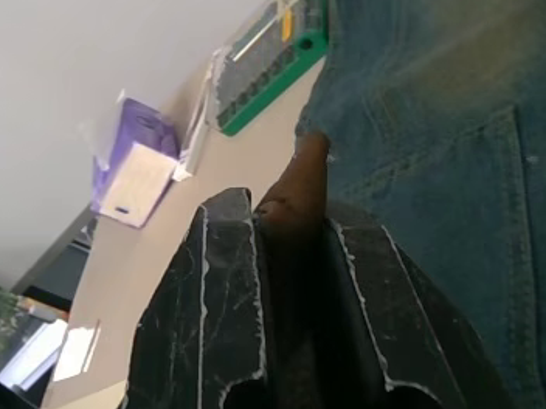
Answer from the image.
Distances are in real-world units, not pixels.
how far pixel (354, 70) from pixel (545, 180)
19.1 cm
how far away is pixel (431, 0) from the camera in this shot
38.4 cm
how far away is pixel (402, 341) from the camera in this shot
6.4 cm
